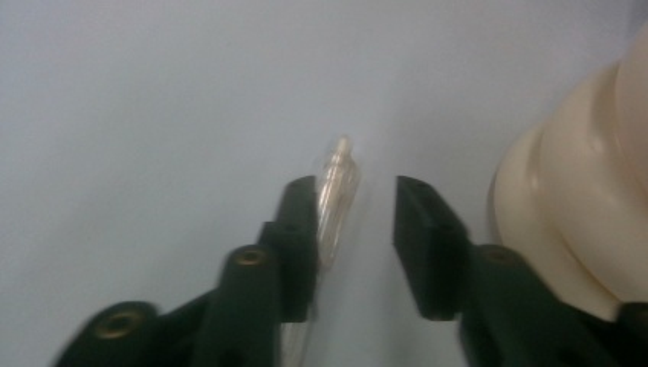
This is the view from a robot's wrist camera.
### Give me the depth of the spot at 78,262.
13 cm

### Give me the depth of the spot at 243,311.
6 cm

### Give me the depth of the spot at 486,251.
7 cm

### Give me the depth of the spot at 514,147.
15 cm

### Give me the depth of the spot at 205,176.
15 cm

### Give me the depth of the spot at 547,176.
11 cm

